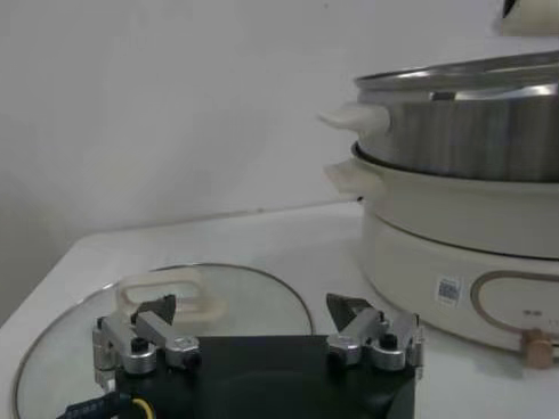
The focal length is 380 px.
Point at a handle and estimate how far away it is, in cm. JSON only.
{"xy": [362, 118], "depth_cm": 31.9}
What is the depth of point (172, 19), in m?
0.572
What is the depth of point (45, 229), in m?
0.678
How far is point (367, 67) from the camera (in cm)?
60.6
